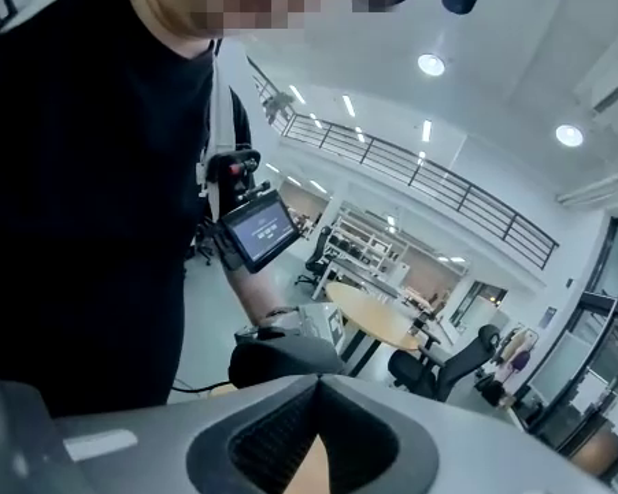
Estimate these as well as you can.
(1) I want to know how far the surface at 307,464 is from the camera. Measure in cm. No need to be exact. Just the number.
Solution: 34
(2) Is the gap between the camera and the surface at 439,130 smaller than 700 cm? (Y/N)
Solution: Y.
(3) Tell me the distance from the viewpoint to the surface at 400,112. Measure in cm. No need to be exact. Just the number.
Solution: 438
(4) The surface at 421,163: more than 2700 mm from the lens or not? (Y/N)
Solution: Y.
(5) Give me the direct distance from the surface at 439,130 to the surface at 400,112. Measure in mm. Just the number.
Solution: 999
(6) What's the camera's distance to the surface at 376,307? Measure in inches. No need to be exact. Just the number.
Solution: 75
